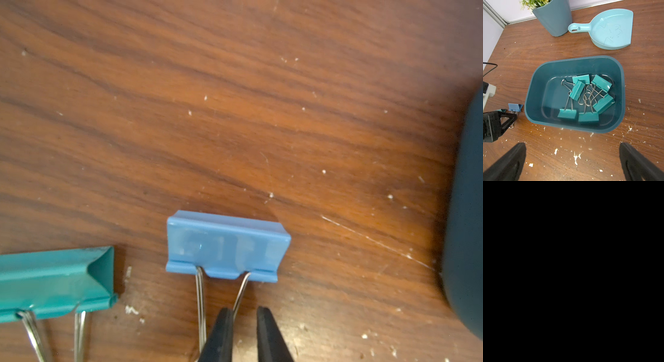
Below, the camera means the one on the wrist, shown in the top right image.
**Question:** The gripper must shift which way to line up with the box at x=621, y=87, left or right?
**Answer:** Confirmed: right.

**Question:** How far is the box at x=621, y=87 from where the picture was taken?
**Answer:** Its depth is about 21.4 cm.

